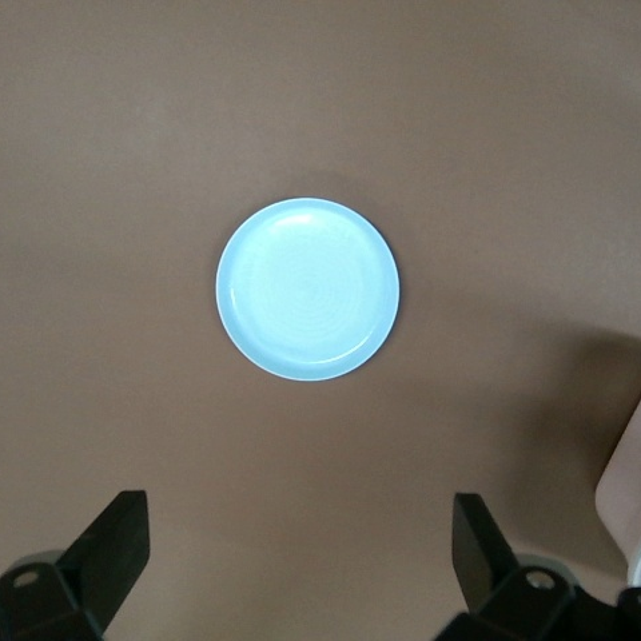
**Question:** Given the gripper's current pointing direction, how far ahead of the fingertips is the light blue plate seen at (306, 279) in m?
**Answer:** 0.378 meters

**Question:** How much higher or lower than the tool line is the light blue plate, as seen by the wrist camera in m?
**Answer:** up: 0.077 meters

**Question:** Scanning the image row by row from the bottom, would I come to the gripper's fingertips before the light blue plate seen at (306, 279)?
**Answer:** yes

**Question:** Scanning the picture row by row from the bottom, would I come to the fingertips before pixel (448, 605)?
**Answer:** no

